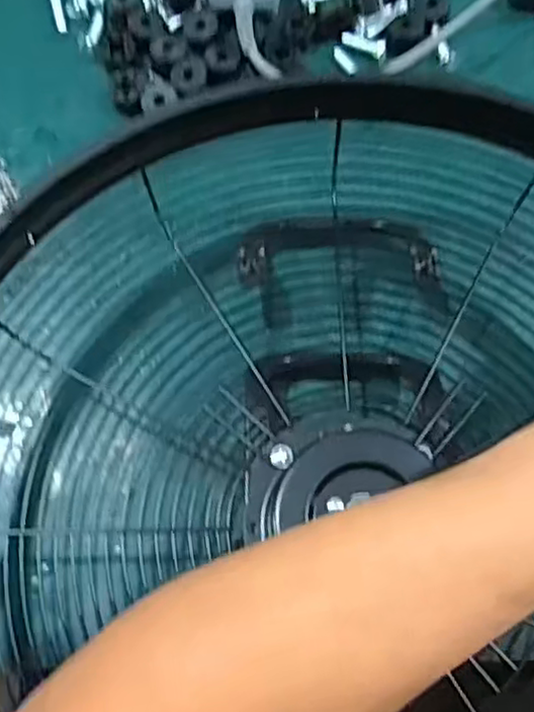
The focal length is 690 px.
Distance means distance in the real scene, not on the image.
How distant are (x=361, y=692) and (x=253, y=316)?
0.257m

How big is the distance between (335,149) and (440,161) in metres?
0.060

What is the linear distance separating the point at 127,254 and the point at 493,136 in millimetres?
212

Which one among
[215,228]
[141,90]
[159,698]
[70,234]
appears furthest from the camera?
[141,90]

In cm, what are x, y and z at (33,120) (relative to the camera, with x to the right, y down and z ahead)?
(-16.1, -16.1, 48.2)

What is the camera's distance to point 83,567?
1.302 ft

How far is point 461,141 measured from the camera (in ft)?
1.301

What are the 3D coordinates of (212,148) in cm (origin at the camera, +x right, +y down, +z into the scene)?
(-3.1, -11.5, 39.5)

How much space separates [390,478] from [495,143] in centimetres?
19.7

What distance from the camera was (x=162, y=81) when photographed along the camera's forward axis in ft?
1.563

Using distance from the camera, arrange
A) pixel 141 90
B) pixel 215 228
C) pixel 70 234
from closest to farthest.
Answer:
1. pixel 70 234
2. pixel 215 228
3. pixel 141 90

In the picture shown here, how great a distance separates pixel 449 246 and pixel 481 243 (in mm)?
18

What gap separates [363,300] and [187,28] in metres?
0.226

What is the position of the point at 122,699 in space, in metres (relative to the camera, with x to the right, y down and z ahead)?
(-0.050, 0.118, 0.226)

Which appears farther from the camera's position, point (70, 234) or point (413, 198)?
point (413, 198)

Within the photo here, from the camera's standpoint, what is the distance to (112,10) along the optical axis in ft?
1.625

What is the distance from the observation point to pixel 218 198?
16.07 inches

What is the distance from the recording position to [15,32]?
0.497 meters

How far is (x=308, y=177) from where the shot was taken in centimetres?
41.2

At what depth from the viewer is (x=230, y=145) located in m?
0.396

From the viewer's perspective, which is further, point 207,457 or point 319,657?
point 207,457

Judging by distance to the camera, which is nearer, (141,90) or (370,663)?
(370,663)

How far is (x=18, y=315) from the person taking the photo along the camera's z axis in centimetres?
36.6
